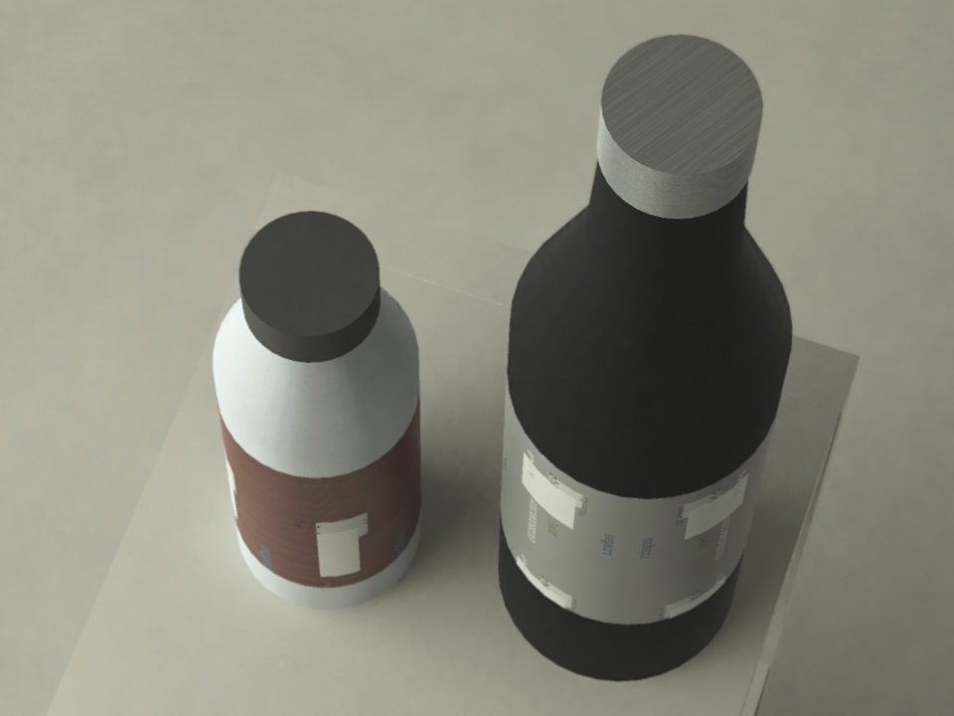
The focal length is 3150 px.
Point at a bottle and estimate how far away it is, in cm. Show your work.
Position in the image: (644, 378)
Endpoints: (507, 350), (787, 365)
Size in pixels = sqrt((787 - 507)^2 + (365 - 350)^2) = 280 px
Real size: about 5.9 cm
Distance = focal length * real size / size in pixels = 3150 * 5.9 / 280 = 66.4 cm
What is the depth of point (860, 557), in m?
1.22
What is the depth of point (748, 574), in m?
0.79
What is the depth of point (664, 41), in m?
0.59
